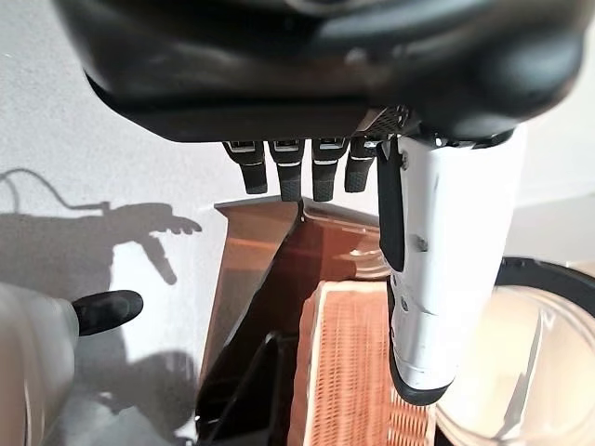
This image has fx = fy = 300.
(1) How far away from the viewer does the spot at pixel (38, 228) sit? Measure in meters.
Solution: 0.463
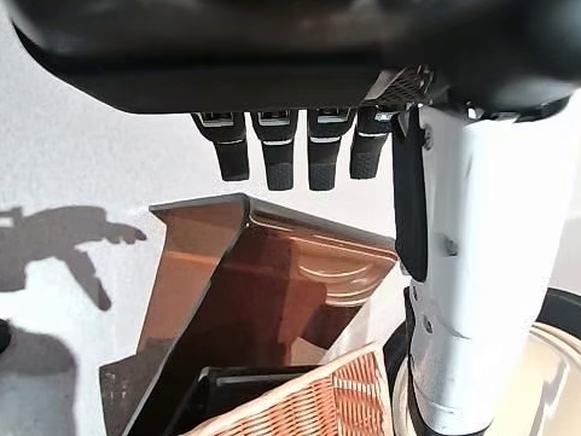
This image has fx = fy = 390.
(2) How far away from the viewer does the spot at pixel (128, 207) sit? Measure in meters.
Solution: 0.645
